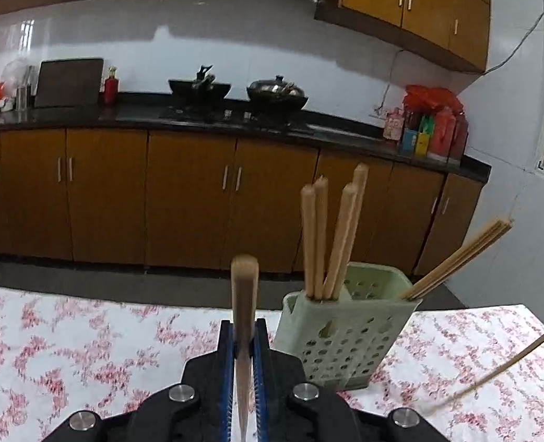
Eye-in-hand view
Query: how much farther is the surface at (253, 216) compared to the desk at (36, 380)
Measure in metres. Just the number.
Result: 1.27
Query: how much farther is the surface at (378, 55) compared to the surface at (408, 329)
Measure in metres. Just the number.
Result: 1.38
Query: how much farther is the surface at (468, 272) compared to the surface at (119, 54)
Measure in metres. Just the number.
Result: 0.28
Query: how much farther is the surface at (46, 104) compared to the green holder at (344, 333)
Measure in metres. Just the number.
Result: 1.16
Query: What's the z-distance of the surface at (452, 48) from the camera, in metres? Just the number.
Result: 1.55
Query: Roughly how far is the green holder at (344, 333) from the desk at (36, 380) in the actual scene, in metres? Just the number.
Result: 0.33
